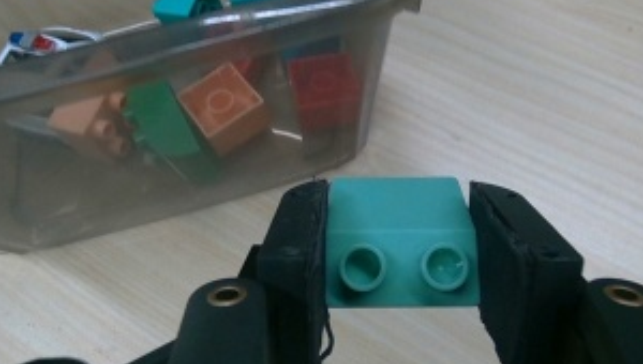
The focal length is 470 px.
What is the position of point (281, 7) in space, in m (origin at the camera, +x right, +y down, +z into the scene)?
(-0.009, -0.042, 0.115)

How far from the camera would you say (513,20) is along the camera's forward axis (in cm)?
27.0

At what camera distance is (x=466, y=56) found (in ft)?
0.859

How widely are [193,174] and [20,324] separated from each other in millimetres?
114

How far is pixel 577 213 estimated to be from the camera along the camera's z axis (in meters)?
0.218

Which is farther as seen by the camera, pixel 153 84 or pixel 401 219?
pixel 153 84

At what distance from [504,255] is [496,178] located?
16.5 cm

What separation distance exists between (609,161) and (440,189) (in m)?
0.173

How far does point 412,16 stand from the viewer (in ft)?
0.909

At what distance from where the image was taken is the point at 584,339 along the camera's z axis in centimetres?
6.5

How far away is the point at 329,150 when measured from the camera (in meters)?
0.214

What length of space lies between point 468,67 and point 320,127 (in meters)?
0.118

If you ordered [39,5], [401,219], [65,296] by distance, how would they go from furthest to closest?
[39,5], [65,296], [401,219]

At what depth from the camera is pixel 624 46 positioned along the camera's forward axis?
10.05 inches

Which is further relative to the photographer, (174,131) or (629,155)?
(629,155)

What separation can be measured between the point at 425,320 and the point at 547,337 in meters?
0.141

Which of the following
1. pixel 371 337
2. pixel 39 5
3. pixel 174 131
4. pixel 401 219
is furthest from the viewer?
pixel 39 5

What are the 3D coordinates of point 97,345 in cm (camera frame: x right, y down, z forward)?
(-10.0, 7.4, 21.6)

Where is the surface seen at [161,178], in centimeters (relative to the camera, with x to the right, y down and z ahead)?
(-6.3, -0.1, 19.1)

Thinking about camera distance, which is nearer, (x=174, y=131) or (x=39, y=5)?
(x=174, y=131)

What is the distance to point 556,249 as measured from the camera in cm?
7.0

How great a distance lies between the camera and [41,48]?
230 mm

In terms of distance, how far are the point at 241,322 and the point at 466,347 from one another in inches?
6.43
